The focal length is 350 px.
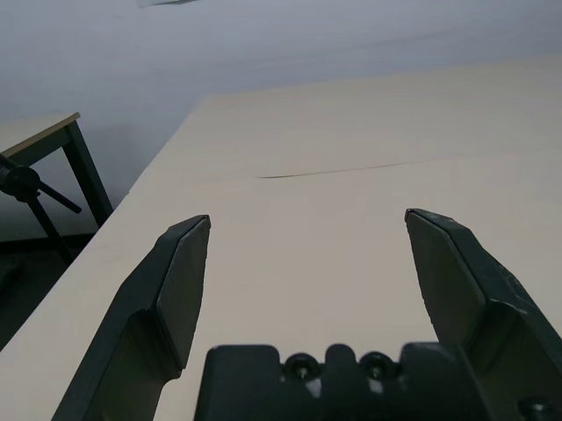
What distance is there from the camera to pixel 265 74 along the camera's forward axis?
1.064m

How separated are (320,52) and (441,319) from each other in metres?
1.030

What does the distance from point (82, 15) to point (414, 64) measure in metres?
1.016

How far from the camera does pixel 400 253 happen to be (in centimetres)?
30.5

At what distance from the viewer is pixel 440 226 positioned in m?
0.099

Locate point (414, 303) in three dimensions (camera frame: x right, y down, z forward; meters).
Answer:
(0.097, 0.068, 0.254)

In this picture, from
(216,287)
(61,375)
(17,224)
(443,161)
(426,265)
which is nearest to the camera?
(426,265)

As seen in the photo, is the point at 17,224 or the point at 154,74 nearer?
the point at 154,74

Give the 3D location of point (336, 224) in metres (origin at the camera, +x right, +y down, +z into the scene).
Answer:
(0.057, 0.013, 0.357)

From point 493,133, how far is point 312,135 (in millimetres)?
281

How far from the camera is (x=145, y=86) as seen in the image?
116.7 centimetres

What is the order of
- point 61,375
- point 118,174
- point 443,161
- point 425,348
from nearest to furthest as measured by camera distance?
point 425,348 < point 61,375 < point 443,161 < point 118,174

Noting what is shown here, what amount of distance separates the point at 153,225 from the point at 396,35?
34.36 inches

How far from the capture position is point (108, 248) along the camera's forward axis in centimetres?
35.9

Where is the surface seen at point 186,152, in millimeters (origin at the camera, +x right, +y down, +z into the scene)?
(-165, -105, 603)

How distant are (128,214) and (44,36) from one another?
1.079 m

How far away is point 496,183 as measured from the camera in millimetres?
396

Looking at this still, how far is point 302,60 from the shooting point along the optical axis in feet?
3.350

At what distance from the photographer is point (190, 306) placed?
100 mm

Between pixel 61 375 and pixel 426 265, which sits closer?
pixel 426 265

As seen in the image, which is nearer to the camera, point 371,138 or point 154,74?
point 371,138

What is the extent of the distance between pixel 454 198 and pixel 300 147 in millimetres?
257

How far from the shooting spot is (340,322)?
24.7 cm
